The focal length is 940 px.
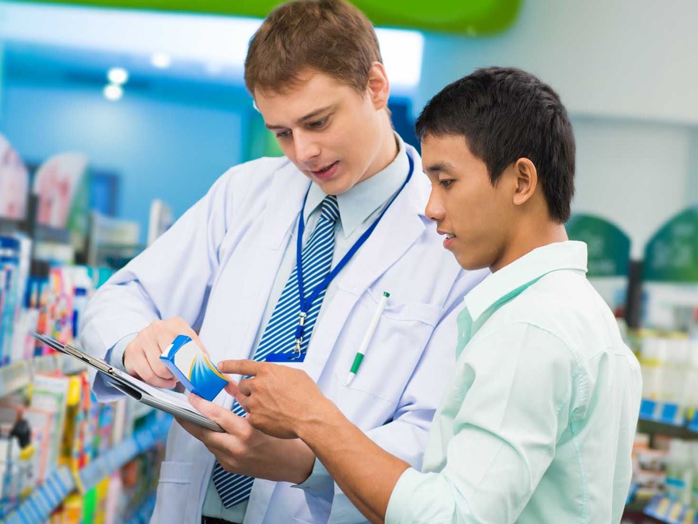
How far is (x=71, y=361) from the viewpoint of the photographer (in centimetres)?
379

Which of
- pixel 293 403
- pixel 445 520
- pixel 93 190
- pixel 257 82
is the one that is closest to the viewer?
pixel 445 520

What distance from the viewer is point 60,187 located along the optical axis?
17.3 feet

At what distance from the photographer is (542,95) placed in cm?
156

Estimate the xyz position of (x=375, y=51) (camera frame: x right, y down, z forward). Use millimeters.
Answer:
(57, -463, 2073)

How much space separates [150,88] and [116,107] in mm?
574

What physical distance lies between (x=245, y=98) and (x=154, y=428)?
7.31 m

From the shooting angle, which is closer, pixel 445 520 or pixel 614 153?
pixel 445 520

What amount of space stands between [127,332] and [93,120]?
10.5m

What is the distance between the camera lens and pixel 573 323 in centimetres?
136

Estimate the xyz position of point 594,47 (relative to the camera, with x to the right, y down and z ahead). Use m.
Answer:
(2.02, -1.76, 7.77)

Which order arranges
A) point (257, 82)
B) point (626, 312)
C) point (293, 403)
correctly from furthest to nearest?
point (626, 312)
point (257, 82)
point (293, 403)

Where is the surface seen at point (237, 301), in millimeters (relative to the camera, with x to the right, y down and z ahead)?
(-241, 86, 2032)

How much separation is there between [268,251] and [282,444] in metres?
0.52

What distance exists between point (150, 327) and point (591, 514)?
3.05 feet

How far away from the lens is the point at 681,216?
20.6 feet

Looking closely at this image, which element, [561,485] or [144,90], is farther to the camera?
[144,90]

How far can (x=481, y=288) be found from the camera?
1.51m

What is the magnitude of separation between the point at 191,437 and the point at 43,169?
3.49 metres

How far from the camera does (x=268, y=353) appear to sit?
199 centimetres

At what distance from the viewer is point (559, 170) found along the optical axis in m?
1.54

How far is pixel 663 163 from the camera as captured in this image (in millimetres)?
8089

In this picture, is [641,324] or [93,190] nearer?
[641,324]
